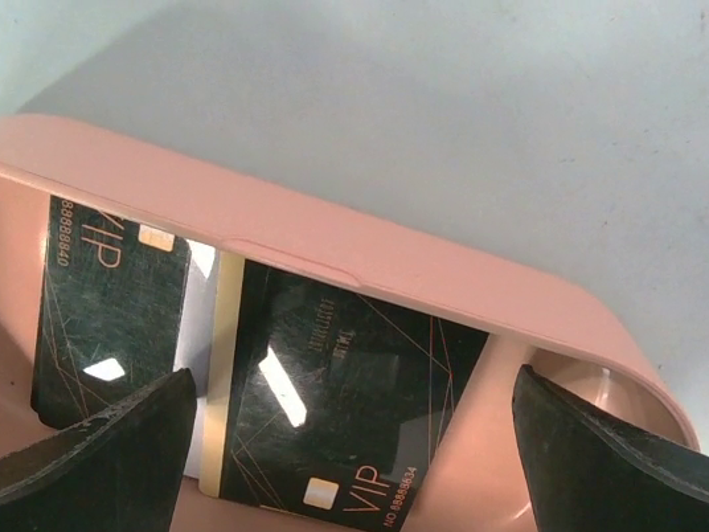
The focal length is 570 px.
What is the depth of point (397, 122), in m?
0.129
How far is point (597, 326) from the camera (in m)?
0.120
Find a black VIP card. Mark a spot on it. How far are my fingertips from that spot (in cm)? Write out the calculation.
Where the fingertips would meet: pixel (351, 382), depth ≈ 14.9 cm
Black VIP card: pixel (117, 264), depth ≈ 14.0 cm
Forward = object depth - fingertip depth = 14.0 - 14.9 = -0.9 cm
Right of the fingertips ≈ -5.8 cm
Down from the fingertips ≈ -3.0 cm
Distance = √(forward² + right² + down²) = √((-0.9)² + (-5.8)² + (-3.0)²) = 6.6 cm
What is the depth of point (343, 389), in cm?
15.0
